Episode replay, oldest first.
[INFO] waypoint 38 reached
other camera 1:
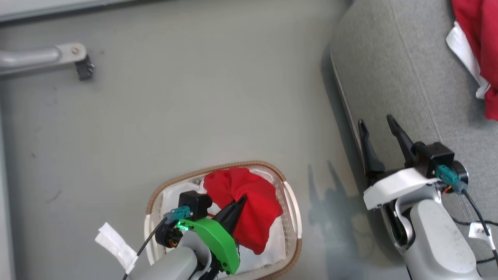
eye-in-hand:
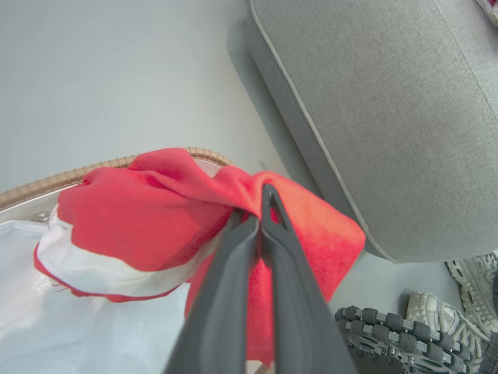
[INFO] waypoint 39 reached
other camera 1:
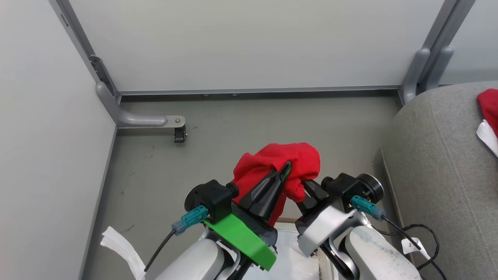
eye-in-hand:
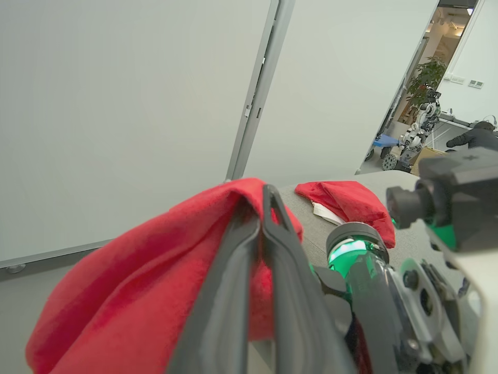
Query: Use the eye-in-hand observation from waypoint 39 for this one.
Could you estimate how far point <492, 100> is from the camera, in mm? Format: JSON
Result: {"result_mm": 2808}
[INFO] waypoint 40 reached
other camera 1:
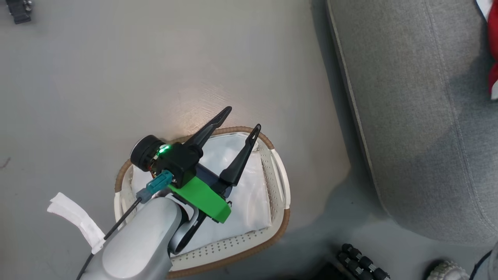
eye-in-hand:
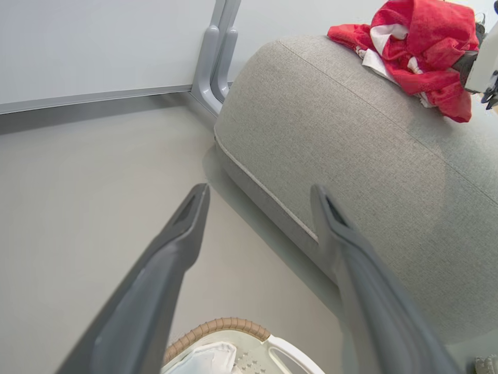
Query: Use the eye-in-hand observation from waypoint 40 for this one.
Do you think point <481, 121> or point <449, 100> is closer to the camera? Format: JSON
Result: {"result": "point <449, 100>"}
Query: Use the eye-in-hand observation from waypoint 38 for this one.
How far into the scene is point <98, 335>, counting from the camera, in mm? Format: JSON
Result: {"result_mm": 254}
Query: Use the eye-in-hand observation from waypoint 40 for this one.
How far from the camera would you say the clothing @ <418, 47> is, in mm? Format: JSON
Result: {"result_mm": 328}
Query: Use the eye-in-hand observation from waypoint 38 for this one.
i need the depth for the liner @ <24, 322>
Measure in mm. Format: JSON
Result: {"result_mm": 225}
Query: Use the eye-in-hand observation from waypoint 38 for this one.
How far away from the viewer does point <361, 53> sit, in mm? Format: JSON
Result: {"result_mm": 324}
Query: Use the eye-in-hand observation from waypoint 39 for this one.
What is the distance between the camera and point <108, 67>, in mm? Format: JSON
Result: {"result_mm": 497}
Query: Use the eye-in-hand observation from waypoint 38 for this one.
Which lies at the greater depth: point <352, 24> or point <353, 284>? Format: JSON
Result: {"result": "point <353, 284>"}
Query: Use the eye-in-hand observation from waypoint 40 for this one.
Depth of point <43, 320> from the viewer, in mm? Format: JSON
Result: {"result_mm": 313}
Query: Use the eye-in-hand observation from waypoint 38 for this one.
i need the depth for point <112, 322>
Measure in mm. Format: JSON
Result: {"result_mm": 261}
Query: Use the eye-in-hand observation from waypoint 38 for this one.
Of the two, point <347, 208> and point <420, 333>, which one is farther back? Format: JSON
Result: {"result": "point <347, 208>"}
